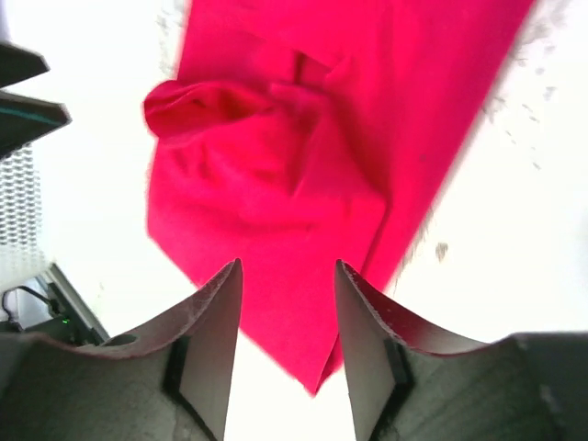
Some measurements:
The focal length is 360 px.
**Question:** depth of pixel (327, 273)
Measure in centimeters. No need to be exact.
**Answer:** That's 23 centimeters.

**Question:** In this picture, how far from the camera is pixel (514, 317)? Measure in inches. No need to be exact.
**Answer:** 7 inches or so.

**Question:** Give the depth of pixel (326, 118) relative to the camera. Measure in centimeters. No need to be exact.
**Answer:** Around 21 centimeters.

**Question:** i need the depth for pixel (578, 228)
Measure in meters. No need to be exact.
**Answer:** 0.16 meters from the camera.

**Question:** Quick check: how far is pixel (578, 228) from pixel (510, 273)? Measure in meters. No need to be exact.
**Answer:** About 0.04 meters.

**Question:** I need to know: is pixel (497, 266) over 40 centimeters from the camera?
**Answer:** Nope

